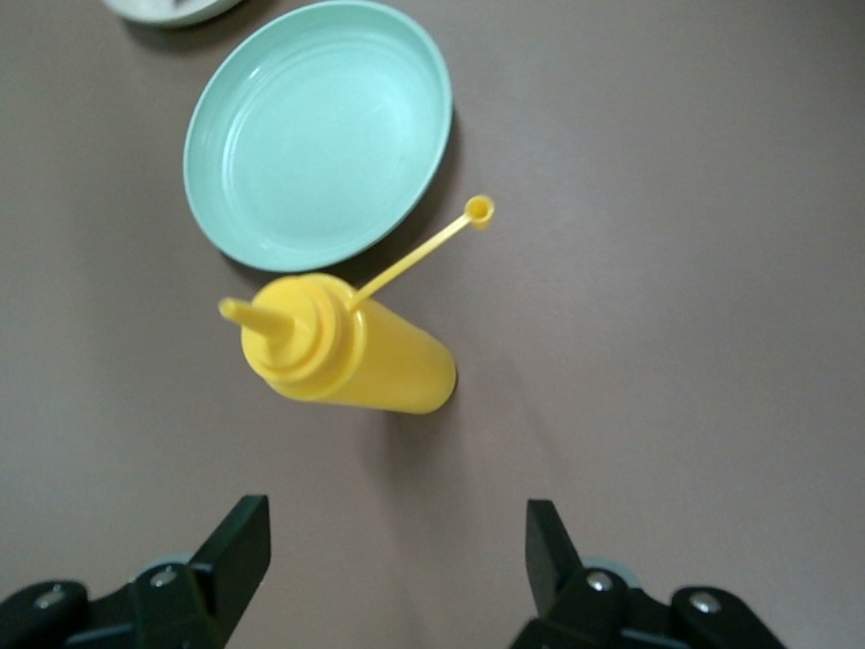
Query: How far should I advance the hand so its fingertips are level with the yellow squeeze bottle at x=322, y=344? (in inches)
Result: Approx. 0.7 in.
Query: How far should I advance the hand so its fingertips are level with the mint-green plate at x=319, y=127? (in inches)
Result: Approx. 9.2 in.
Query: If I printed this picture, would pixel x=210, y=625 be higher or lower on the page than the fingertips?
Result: Pixel x=210, y=625 is lower in the picture.
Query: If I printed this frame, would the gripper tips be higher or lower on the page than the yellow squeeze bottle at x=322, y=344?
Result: The gripper tips are lower in the frame.
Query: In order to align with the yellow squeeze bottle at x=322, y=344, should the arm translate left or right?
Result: From what I can see, left.
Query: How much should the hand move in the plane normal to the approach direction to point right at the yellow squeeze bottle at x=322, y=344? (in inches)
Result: Move 1.1 in left and 2.1 in up.
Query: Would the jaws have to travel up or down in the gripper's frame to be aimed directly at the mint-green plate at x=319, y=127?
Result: You'd move up.
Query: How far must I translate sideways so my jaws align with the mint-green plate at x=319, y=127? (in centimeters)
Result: Probably 7.1 cm left.
